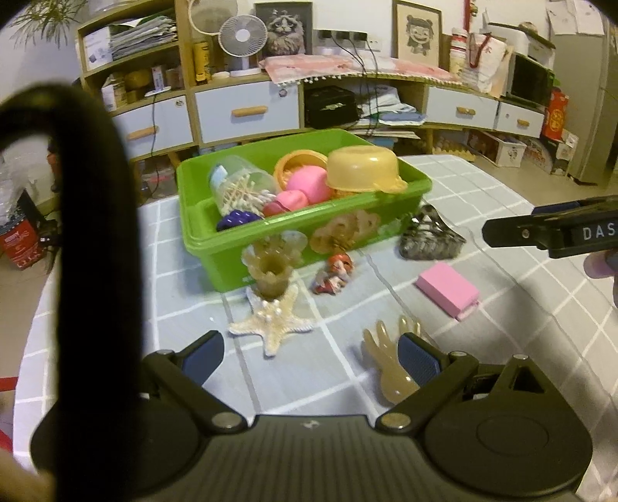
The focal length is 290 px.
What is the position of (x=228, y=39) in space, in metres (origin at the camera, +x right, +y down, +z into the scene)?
(-0.307, -0.856, 0.788)

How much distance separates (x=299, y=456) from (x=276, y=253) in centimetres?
19.5

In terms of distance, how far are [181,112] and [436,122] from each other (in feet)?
3.391

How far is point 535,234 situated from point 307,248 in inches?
7.52

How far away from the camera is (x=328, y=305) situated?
24.3cm

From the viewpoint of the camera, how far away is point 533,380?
0.068m

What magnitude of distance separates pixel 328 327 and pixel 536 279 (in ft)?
0.813

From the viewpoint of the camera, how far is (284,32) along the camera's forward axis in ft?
2.949

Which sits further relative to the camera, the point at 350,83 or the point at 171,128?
the point at 350,83

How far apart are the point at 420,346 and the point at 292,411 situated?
10.8 cm

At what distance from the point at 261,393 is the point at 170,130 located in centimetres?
97.5

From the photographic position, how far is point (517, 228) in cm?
13.3

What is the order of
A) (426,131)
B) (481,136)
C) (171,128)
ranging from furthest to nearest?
(481,136), (426,131), (171,128)

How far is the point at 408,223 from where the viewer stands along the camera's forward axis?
30.0 cm

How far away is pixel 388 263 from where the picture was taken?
0.277 metres

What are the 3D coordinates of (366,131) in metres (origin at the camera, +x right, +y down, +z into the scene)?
(0.220, -0.534, 1.020)

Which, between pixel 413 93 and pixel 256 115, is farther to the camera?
pixel 413 93

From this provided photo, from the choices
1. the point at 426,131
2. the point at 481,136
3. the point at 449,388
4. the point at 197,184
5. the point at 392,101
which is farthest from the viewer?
the point at 481,136

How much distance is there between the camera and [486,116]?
1.075 metres

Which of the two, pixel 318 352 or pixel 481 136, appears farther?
pixel 481 136

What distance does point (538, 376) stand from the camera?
2.69 inches

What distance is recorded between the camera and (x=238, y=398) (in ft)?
0.604

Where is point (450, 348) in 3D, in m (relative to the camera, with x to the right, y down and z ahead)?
(0.112, 0.063, 0.204)
